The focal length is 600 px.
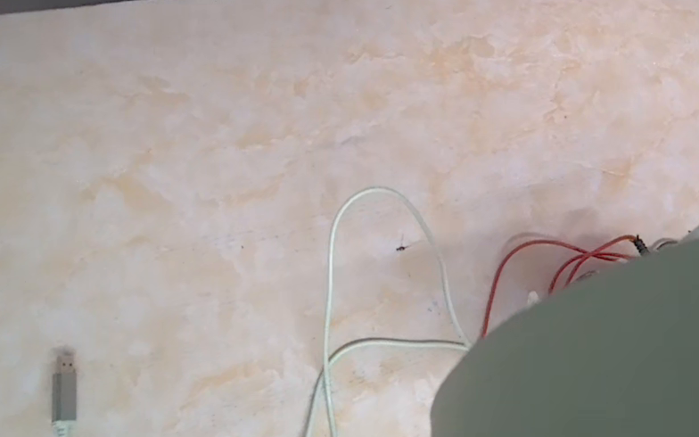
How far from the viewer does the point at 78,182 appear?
0.564 meters

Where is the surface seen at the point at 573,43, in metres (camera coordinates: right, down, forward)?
(0.258, -0.188, 0.642)

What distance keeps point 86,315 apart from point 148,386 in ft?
0.248

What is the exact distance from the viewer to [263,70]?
1.998 ft

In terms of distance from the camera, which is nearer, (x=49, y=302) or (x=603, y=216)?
(x=49, y=302)

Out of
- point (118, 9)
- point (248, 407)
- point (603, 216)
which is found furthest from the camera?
point (118, 9)

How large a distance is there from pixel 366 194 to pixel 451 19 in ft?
0.718

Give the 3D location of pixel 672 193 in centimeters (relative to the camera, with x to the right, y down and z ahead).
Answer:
(34.5, -2.5, 59.1)

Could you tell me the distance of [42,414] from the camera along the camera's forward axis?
1.666ft

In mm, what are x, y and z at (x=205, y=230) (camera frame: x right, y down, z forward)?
(-122, 7, 557)

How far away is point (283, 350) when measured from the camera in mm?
528

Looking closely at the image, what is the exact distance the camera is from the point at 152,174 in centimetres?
56.9

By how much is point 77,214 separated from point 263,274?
0.163m

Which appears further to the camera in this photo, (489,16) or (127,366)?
(489,16)

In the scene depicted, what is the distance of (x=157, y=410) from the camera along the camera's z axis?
510mm

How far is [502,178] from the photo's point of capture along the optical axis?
0.587 m

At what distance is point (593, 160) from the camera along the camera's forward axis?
59.8 centimetres

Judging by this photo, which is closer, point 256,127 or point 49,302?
point 49,302

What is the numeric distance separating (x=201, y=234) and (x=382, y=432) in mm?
222

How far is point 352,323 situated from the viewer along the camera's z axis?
53.7 cm

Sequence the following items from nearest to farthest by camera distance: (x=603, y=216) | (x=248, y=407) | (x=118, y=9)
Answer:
(x=248, y=407) < (x=603, y=216) < (x=118, y=9)

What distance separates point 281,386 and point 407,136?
0.806 ft

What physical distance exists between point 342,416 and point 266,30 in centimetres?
35.9
